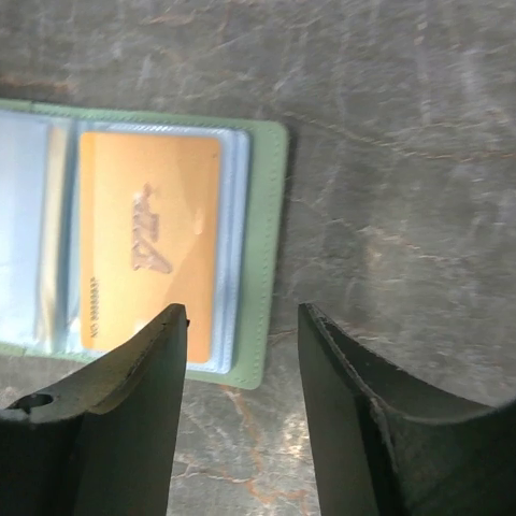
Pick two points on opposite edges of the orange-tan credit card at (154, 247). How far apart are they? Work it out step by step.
Actual size ≈ 5.2 cm
Edge pixels: (80, 244), (214, 250)
Size in pixels = sqrt((214 - 80)^2 + (250 - 244)^2) = 134 px
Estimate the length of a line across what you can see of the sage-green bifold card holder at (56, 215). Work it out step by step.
Actual size ≈ 10.2 cm
Edge pixels: (41, 356), (68, 106)
Size in pixels = sqrt((68 - 41)^2 + (356 - 106)^2) = 251 px
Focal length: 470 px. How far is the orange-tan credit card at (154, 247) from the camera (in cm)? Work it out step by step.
Distance = focal length * actual size / size in pixels = 470 * 5.2 / 134 = 18.2 cm
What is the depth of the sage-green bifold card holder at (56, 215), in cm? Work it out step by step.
Distance = focal length * actual size / size in pixels = 470 * 10.2 / 251 = 19.1 cm
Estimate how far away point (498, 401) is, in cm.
17.8
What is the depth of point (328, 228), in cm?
17.7
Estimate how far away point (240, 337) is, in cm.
18.9
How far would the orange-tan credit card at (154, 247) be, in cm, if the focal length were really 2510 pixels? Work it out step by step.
Distance = focal length * actual size / size in pixels = 2510 * 5.2 / 134 = 97.4 cm
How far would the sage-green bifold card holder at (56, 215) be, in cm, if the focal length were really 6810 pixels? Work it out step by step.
Distance = focal length * actual size / size in pixels = 6810 * 10.2 / 251 = 276.7 cm
